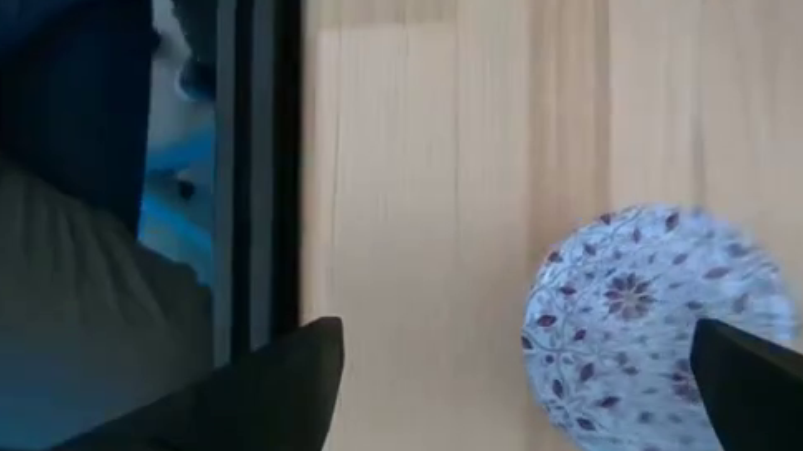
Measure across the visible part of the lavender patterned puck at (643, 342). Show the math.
True span ≈ 5.9 cm
Edge pixels: (580, 448), (717, 219)
Span in the image = sqrt((717 - 580)^2 + (448 - 219)^2) = 267 px
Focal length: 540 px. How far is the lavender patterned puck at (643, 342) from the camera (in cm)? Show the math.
Distance = focal length * true span / span in the image = 540 * 5.9 / 267 = 11.9 cm
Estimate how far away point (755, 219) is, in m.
0.154
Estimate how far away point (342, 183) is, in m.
0.169
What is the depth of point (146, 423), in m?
0.063
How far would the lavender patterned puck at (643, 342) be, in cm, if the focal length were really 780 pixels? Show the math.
Distance = focal length * true span / span in the image = 780 * 5.9 / 267 = 17.2 cm
